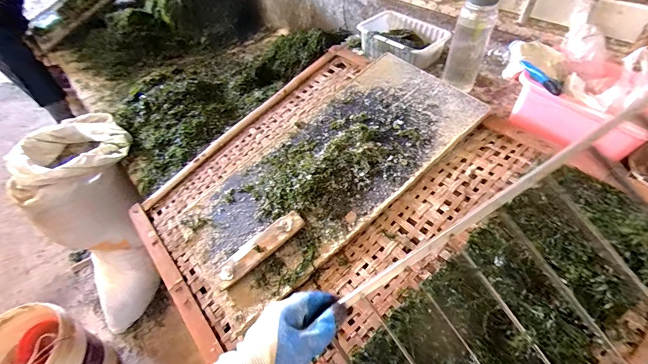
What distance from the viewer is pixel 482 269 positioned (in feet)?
1.758

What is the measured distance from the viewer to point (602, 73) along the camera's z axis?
2.250 ft

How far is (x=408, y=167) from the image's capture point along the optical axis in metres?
0.686

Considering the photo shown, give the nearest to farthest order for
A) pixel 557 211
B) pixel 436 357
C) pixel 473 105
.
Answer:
1. pixel 436 357
2. pixel 557 211
3. pixel 473 105

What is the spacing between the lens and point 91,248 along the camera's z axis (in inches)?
46.55

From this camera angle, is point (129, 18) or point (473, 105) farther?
point (129, 18)

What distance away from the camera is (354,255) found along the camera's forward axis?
0.633 metres

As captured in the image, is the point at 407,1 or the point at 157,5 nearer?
the point at 407,1

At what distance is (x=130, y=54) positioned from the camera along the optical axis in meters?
1.626

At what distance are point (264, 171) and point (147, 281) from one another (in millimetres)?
962

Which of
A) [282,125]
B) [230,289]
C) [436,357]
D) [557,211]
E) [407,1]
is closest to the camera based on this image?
[436,357]

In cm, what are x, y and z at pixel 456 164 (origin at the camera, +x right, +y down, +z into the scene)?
(28.8, -3.8, 67.9)

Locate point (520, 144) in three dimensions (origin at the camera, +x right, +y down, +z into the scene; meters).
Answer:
(0.428, -0.080, 0.679)

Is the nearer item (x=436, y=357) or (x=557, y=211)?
(x=436, y=357)

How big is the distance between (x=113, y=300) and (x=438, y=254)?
4.696ft

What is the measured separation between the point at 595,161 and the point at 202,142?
1.041 metres

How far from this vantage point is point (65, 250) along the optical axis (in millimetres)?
1770

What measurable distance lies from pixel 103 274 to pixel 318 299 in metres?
1.305

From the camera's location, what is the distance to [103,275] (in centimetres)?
129.8

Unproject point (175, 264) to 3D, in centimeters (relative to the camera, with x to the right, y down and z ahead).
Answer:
(-35.1, 19.5, 73.6)

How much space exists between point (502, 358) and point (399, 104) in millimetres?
565

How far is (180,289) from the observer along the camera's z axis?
690 millimetres

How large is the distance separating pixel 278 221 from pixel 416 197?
0.984 feet
